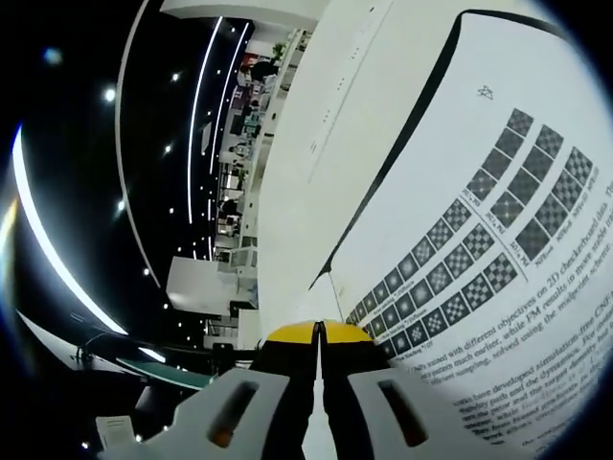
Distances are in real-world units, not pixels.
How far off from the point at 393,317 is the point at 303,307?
0.131 m

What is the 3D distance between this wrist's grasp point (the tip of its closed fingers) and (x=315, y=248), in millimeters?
84

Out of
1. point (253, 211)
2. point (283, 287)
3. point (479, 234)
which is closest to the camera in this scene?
point (479, 234)

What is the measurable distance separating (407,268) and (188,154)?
17.563 feet

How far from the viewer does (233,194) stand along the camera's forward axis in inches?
210.46

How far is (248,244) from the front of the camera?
3.031m

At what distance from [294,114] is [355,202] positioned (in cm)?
37.6

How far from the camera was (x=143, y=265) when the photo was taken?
2720 millimetres

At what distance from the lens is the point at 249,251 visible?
2.958m

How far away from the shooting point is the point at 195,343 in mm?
4257

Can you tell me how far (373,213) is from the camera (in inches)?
4.06

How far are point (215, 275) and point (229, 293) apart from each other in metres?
0.528

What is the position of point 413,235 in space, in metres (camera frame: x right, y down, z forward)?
(0.040, 0.000, 0.075)

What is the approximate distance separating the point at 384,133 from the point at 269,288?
375 mm

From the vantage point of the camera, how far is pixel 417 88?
79 millimetres

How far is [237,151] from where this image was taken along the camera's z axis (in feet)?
17.362

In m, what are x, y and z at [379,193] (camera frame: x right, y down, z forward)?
(0.034, -0.021, 0.100)

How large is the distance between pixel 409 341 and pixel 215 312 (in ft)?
16.098

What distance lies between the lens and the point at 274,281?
370 mm

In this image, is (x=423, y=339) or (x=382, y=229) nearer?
(x=423, y=339)

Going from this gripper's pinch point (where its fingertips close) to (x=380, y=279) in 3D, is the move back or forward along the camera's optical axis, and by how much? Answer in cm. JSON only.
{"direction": "back", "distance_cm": 3.5}

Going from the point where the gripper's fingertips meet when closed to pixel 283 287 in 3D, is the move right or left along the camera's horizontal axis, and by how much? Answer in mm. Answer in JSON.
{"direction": "left", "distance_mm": 52}

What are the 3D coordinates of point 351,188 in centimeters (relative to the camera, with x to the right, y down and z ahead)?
(2.7, -3.3, 14.2)

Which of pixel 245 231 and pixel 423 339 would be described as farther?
pixel 245 231

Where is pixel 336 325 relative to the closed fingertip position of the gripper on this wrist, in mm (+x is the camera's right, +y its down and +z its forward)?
(8, -12, -24)

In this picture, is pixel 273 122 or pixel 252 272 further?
pixel 252 272

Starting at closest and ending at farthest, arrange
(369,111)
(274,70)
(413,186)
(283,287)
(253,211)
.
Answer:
(413,186) → (369,111) → (283,287) → (253,211) → (274,70)
